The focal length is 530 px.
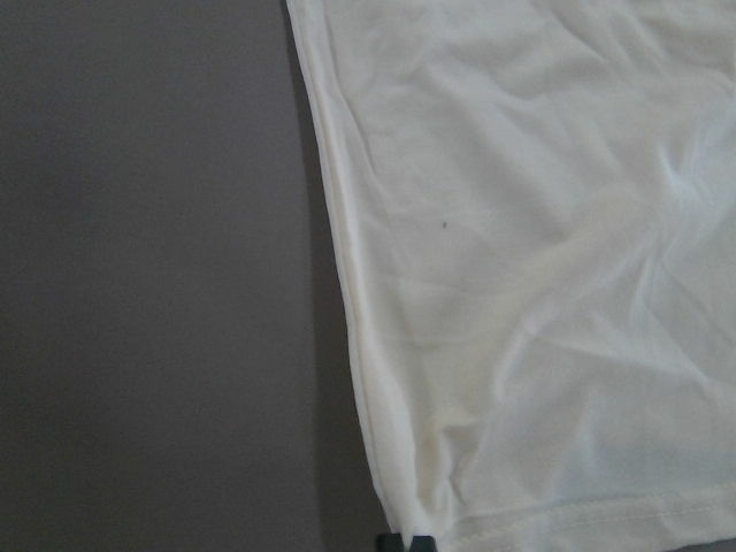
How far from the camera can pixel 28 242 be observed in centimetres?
18.3

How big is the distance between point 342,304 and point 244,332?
0.118 ft

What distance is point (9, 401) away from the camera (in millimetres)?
175

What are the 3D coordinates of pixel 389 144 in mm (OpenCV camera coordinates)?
(8, -52, 204)

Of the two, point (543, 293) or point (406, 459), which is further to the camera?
point (543, 293)

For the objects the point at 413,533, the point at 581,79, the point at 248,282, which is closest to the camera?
the point at 413,533

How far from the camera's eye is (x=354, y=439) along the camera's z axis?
188mm

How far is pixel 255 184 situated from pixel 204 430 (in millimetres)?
89

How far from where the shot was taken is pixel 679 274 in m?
0.212

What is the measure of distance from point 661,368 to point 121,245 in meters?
0.205

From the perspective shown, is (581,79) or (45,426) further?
(581,79)

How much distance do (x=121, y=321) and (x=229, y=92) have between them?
92 millimetres

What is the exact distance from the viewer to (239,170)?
0.644ft

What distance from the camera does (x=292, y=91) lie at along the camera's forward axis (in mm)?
203

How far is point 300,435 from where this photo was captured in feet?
0.609

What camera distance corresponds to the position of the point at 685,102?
0.725 ft

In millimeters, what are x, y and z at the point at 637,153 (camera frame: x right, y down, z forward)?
(109, -51, 217)

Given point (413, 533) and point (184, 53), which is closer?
point (413, 533)

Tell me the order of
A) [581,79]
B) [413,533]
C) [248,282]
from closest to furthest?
[413,533] → [248,282] → [581,79]

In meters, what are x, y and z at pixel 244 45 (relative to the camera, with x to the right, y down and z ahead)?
(-0.047, -0.089, 0.204)

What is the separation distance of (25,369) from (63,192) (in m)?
0.062

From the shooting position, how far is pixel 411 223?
0.659ft

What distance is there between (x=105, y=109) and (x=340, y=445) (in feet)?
0.483
